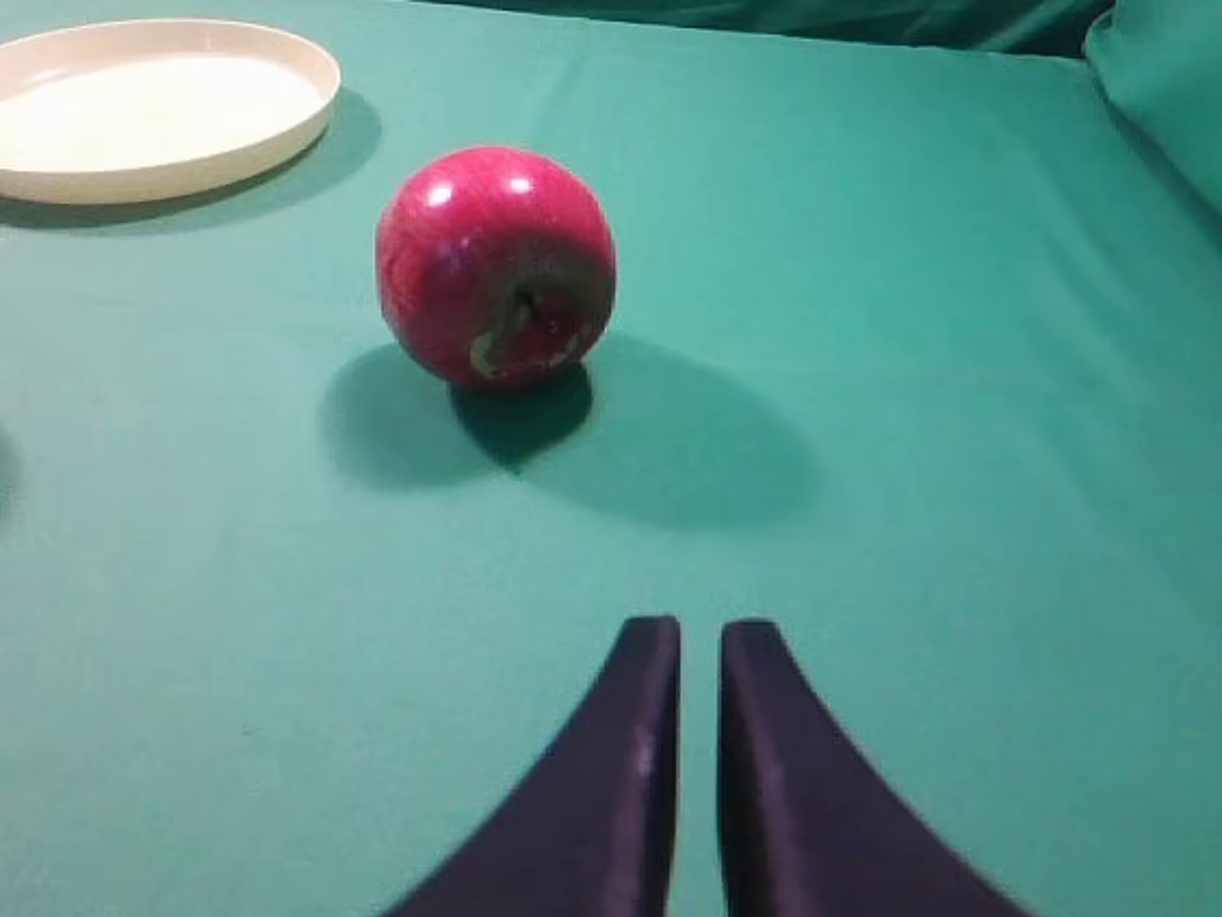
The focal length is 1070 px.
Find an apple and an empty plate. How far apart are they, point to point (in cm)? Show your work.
Apple: at (495, 265), depth ~ 32.7 cm
Empty plate: at (152, 105), depth ~ 53.7 cm
Gap in the image plane ~ 23.3 cm
Depth gap = 53.7 - 32.7 = 21.0 cm
Straight-line distance = sqrt(gap in the image plane**2 + depth gap**2) = sqrt(23.3**2 + 21.0**2) = 31.4 cm
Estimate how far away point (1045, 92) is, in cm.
62.7
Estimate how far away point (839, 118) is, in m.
0.582
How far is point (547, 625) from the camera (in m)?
0.297
